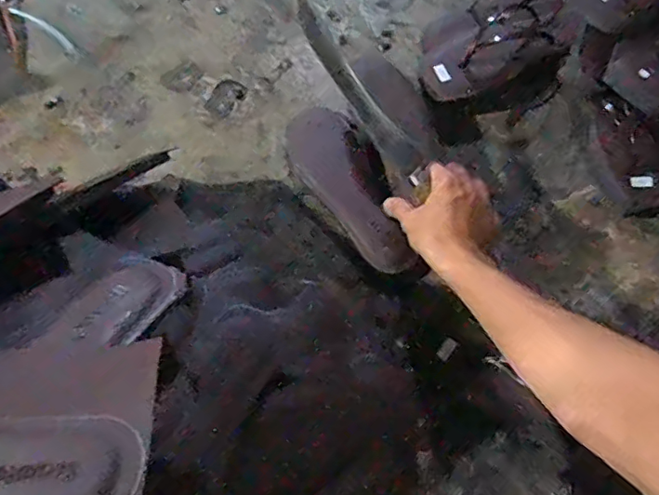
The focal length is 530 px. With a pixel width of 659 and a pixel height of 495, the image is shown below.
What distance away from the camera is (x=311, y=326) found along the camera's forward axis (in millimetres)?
581

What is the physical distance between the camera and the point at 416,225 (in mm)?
510

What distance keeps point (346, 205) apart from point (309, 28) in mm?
289

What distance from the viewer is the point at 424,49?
0.717 metres

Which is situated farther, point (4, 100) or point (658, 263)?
point (4, 100)

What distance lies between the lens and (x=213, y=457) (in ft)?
1.770

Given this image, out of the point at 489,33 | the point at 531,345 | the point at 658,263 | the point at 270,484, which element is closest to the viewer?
the point at 531,345

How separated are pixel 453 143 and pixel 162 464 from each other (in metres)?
0.484

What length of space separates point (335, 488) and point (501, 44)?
556mm

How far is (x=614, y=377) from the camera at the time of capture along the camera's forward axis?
354mm

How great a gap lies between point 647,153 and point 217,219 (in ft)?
1.689

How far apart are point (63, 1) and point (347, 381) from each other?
26.06 inches

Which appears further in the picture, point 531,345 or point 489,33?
point 489,33

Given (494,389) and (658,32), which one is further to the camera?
(658,32)

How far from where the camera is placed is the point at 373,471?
552mm

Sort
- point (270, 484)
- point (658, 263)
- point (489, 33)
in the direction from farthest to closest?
point (489, 33) > point (658, 263) > point (270, 484)

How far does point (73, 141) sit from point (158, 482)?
42.6 centimetres

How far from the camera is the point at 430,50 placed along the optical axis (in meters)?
0.703

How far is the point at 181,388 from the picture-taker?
0.540 meters

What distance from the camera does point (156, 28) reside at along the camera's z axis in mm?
766

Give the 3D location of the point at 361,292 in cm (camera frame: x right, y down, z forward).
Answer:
(3.5, 5.0, 58.7)

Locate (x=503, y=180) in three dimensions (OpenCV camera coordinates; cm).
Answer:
(21.5, -8.2, 65.0)

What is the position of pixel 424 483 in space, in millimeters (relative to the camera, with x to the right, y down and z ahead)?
(99, 244, 544)
